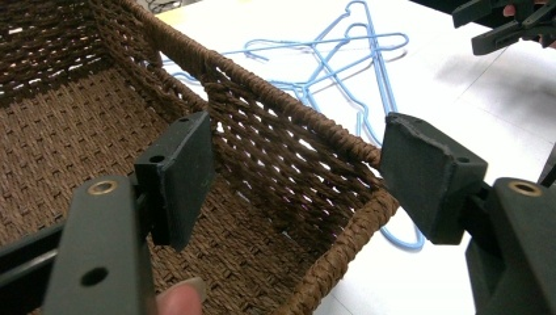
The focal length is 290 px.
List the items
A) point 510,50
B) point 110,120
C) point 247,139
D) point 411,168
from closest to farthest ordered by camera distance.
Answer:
point 411,168 < point 247,139 < point 110,120 < point 510,50

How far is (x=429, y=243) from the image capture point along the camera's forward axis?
0.753 feet

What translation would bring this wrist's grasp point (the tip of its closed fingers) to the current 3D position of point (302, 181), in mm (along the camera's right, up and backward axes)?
(10, -19, -68)

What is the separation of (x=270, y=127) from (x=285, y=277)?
0.108m

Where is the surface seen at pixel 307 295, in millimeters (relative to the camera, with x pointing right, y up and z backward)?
(9, -42, -87)

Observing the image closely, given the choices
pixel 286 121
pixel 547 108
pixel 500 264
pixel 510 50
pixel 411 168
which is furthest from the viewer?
pixel 510 50

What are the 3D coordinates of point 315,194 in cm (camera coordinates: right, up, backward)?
(2.3, -2.3, -17.3)

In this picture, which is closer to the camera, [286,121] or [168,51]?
[286,121]

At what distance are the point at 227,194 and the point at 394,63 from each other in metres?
0.314

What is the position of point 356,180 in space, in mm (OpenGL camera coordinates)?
(39, -11, -144)

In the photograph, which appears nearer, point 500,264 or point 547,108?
point 500,264

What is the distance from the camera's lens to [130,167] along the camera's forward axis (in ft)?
0.847

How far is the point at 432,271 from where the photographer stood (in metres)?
0.215

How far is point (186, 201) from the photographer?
88mm

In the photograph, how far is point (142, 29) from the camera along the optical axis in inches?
9.49

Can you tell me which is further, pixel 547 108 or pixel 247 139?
pixel 547 108

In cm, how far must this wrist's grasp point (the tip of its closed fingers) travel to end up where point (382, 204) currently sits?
4.2

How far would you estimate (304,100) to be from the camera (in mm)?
339

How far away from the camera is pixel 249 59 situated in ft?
1.288

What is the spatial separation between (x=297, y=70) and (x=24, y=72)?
0.313 m

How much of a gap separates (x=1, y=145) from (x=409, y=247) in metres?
0.376

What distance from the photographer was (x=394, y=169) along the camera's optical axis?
0.101 m

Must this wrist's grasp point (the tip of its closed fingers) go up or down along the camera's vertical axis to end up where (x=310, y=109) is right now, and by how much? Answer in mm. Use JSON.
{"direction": "up", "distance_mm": 21}

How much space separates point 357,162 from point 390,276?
0.121 m

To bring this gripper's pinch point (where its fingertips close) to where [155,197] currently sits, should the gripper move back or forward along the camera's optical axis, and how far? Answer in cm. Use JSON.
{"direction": "back", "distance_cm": 2.9}

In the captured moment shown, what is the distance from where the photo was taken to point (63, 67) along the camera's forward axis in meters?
0.332

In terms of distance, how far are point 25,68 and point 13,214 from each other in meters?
0.179
